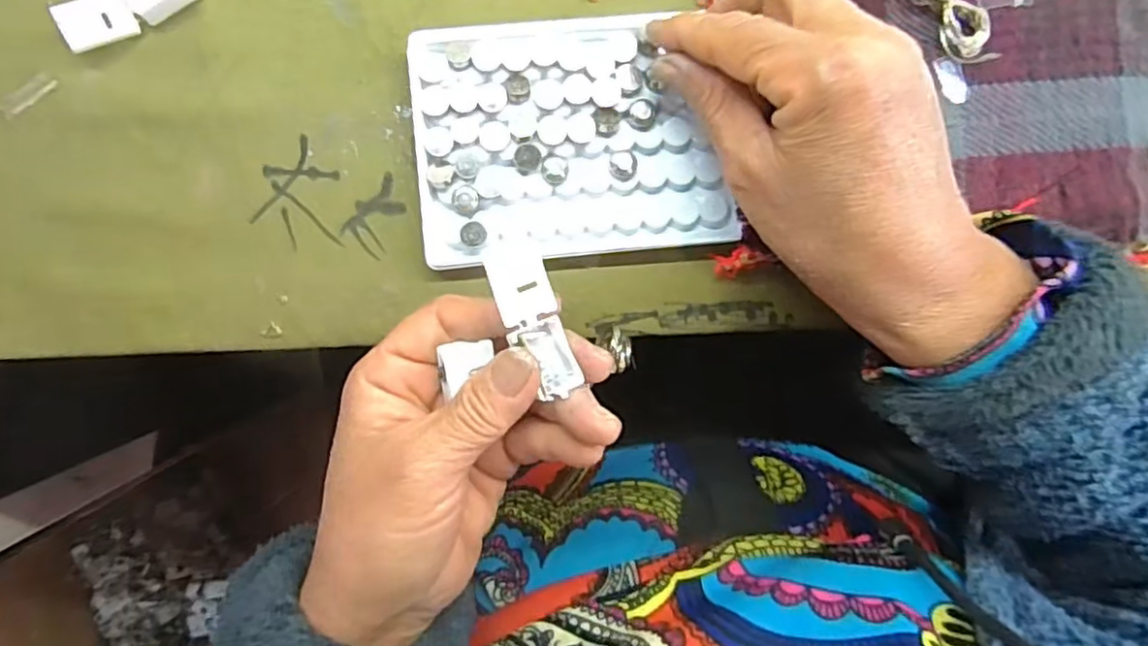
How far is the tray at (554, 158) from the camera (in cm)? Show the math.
Opposite edges: (417, 184), (715, 155)
Actual size ~ 12.1 cm
Size in pixels = sqrt((715 - 417)**2 + (184 - 155)**2) = 299 px
Focal length ~ 670 px
Distance from the camera = focal length * actual size / size in pixels = 670 * 12.1 / 299 = 27.1 cm
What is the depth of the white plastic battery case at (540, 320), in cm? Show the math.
Opposite edges: (504, 240), (560, 400)
Actual size ~ 5.9 cm
Size in pixels = sqrt((560 - 504)**2 + (400 - 240)**2) = 170 px
Distance from the camera = focal length * actual size / size in pixels = 670 * 5.9 / 170 = 23.3 cm
